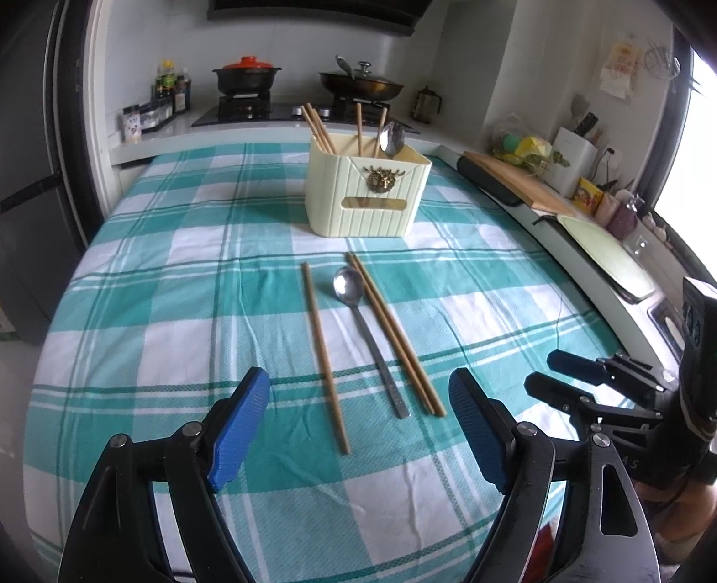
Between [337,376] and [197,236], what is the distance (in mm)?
284

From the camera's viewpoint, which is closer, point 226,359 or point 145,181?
point 226,359

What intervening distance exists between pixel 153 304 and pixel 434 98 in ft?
4.411

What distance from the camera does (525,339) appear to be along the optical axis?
0.323 metres

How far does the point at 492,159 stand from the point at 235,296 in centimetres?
83.2

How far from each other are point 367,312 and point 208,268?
0.669 feet

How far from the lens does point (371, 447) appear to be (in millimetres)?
203

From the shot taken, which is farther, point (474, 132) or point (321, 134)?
point (474, 132)

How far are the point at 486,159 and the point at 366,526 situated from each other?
0.870m

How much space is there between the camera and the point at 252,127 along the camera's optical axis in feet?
2.065

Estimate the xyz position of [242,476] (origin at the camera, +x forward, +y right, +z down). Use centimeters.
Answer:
(16.6, -8.7, 13.8)

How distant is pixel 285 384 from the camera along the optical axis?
0.232 meters

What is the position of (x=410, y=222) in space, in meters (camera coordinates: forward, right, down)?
(0.421, 0.080, -0.107)

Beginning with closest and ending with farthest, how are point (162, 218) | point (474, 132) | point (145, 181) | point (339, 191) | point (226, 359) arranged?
point (226, 359)
point (339, 191)
point (162, 218)
point (145, 181)
point (474, 132)

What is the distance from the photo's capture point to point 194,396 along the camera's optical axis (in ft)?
0.666

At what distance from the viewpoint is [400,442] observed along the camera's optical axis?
8.26 inches

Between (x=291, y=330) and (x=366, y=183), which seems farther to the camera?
(x=366, y=183)

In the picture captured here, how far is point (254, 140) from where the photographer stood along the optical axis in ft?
2.128

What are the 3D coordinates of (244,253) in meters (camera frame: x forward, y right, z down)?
(0.346, -0.149, -0.050)

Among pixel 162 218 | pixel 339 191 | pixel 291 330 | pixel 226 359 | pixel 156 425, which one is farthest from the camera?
pixel 162 218

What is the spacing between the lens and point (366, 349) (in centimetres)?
27.5

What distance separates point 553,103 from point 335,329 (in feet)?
3.742

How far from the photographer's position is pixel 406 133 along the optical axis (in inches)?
32.56
